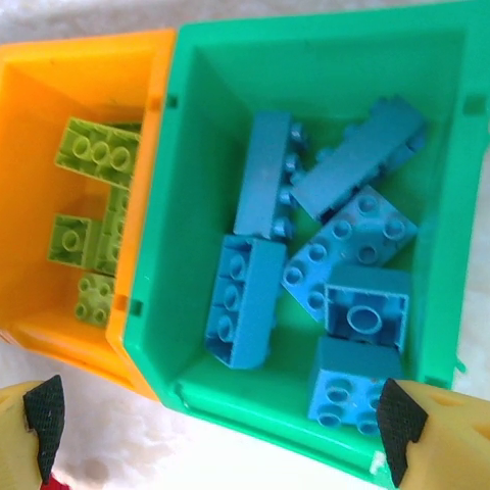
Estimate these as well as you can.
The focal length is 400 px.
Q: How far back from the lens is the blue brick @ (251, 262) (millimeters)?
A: 191 millimeters
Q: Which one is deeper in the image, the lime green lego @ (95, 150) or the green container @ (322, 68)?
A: the lime green lego
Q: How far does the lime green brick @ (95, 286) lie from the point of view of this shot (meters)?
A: 0.252 meters
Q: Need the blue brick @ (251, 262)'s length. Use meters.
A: 0.063 meters
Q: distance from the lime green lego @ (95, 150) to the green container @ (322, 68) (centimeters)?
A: 13.8 centimeters
